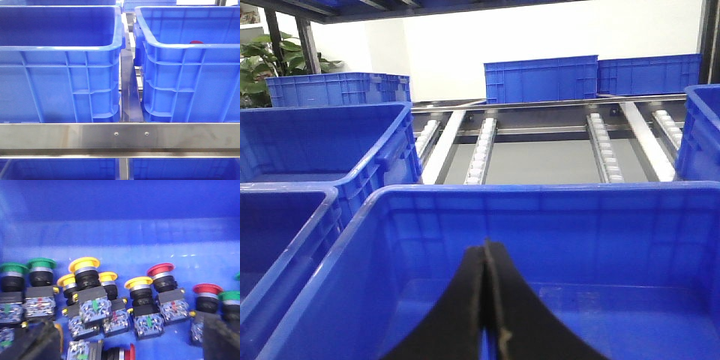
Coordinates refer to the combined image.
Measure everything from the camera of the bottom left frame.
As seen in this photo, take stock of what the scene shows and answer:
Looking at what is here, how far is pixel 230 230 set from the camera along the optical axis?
44.4cm

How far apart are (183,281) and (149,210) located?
0.116 meters

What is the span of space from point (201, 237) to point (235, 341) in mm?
364

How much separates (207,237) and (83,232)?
0.609ft

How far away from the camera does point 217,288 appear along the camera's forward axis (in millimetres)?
366

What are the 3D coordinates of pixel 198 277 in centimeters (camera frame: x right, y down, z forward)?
(11.0, 1.0, 40.5)

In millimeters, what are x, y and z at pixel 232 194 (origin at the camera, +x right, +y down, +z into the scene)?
(158, -106, 406)

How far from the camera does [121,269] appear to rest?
40.8 cm

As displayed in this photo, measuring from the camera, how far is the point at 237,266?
1.363ft

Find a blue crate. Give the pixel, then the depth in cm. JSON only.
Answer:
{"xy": [134, 196], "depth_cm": 39.7}

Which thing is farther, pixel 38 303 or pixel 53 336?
pixel 38 303

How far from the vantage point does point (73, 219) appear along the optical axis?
43.4 centimetres

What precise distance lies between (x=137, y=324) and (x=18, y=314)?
13.9 cm

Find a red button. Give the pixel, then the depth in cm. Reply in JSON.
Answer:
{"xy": [117, 359], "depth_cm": 32.6}

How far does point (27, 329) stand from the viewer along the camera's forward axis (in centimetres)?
33.8

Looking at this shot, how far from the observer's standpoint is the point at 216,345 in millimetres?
101

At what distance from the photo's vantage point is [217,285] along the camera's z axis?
0.367 m

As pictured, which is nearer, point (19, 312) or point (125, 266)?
point (19, 312)

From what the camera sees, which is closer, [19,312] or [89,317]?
[89,317]
